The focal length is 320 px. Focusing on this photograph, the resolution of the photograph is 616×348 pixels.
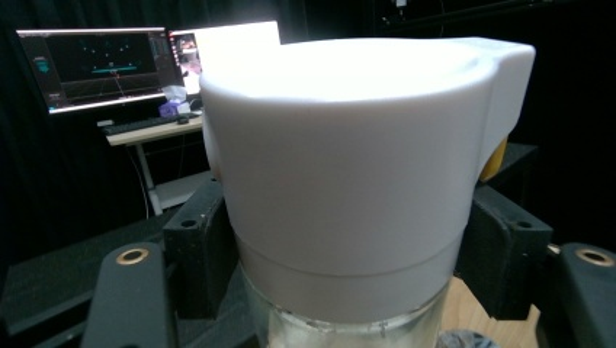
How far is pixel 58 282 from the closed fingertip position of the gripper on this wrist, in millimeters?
236

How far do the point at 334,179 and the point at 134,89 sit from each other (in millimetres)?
1825

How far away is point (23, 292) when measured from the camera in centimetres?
22.1

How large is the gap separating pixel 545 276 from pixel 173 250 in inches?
3.08

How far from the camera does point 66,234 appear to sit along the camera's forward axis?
172.7 centimetres

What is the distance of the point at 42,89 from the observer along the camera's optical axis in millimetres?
1364

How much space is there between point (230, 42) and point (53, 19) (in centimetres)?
85.3

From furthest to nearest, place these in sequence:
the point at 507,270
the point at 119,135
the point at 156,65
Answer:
1. the point at 156,65
2. the point at 119,135
3. the point at 507,270

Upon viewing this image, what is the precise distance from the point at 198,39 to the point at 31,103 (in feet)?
2.896

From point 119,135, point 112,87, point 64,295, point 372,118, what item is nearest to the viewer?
point 372,118

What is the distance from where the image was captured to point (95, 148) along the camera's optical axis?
173.3 cm

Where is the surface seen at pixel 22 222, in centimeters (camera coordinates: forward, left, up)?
(160.3, 146.1, -24.9)

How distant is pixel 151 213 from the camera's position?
5.941 ft

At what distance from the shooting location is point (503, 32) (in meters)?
1.101

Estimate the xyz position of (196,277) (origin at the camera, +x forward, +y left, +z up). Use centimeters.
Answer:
(7.0, 2.5, -2.3)

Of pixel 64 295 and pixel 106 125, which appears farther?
pixel 106 125

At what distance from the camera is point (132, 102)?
1598mm

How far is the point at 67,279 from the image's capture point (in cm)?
23.1

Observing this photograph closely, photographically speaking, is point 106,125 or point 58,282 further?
point 106,125

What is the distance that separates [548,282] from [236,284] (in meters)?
0.171

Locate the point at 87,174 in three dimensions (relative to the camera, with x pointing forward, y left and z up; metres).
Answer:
(1.738, 1.220, -0.003)

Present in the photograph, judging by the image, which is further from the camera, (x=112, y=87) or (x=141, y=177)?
(x=141, y=177)

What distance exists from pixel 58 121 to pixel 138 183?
1.662 ft

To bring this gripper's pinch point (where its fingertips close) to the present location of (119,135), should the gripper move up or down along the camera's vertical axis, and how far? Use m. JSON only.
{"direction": "up", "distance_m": 0.174}

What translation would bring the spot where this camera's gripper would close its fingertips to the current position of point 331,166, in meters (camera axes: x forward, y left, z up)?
(-0.065, 0.007, 0.008)

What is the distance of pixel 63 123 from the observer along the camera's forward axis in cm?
163.9

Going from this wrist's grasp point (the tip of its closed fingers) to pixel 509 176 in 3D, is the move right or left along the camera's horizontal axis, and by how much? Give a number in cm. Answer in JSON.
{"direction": "right", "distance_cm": 20.3}
